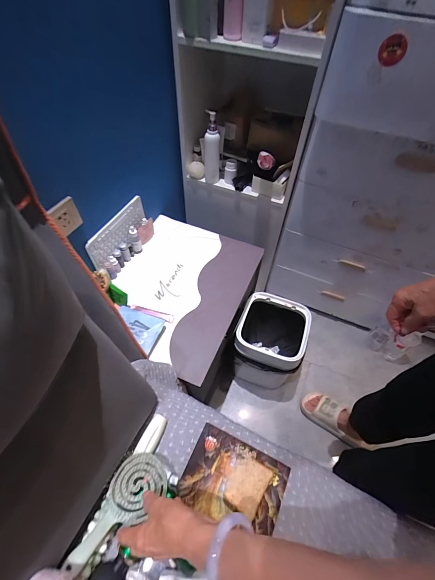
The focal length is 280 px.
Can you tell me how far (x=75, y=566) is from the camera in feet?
1.278

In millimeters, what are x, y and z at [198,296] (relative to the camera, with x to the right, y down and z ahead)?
(-55, 19, 807)

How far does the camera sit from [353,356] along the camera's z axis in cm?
116.2

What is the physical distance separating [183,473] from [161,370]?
0.219m

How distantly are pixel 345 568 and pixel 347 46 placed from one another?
850 mm

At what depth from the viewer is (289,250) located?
1.090 m

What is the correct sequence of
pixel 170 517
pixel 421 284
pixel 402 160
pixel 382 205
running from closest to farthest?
pixel 170 517, pixel 421 284, pixel 402 160, pixel 382 205

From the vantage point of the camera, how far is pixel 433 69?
542mm

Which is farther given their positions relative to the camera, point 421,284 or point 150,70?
point 150,70

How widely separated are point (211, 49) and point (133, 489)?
1.014 meters

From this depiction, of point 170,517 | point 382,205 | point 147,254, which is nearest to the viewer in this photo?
point 170,517

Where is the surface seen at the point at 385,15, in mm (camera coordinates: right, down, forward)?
(329, -537, 544)

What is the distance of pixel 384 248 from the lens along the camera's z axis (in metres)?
0.910

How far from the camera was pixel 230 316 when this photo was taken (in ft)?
2.564

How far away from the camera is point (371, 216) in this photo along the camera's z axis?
812 mm

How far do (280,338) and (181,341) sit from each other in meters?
0.466

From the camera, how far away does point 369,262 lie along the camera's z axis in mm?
973

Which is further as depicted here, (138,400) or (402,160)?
(402,160)

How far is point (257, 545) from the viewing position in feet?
0.853

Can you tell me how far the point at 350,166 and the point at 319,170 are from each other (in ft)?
0.272

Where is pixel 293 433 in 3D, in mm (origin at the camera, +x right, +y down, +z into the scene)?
(269, 509, 988)

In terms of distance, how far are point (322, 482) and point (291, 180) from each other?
0.810m

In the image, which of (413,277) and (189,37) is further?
(413,277)
